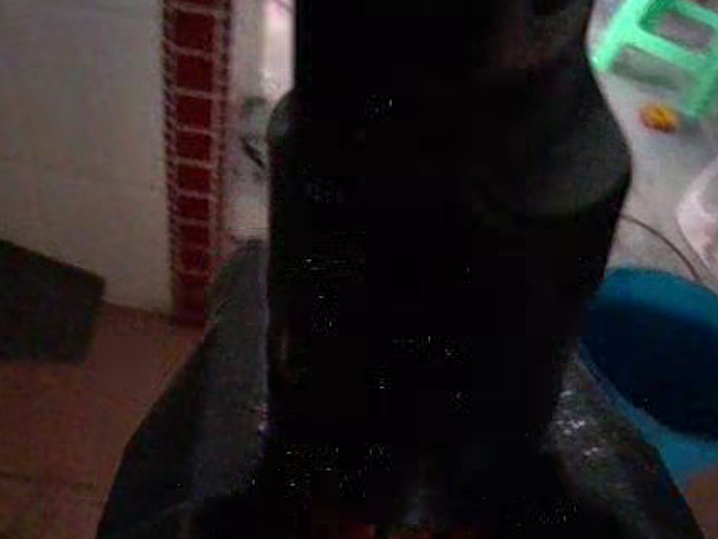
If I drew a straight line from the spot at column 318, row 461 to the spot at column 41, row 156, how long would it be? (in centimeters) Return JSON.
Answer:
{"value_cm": 88.8}
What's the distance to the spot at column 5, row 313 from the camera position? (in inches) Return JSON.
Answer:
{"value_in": 36.3}
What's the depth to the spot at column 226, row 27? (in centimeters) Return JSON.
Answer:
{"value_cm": 67.8}
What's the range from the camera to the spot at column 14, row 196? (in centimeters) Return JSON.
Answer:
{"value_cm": 89.5}
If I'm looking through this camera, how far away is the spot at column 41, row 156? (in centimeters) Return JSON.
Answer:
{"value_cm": 83.8}
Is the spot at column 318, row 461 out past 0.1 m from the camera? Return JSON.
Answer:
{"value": false}
